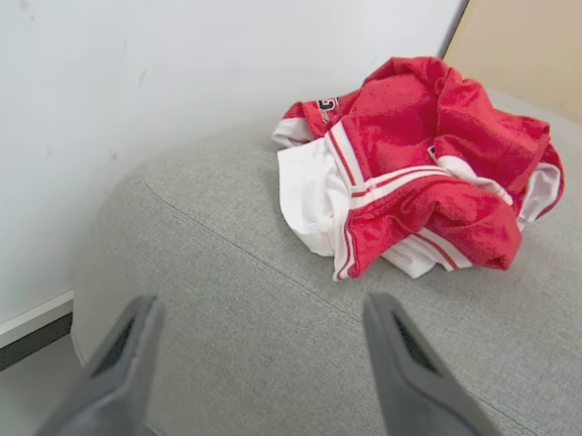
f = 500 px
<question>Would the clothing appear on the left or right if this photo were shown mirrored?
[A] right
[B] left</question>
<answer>B</answer>
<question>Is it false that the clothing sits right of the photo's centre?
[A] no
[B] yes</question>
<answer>A</answer>
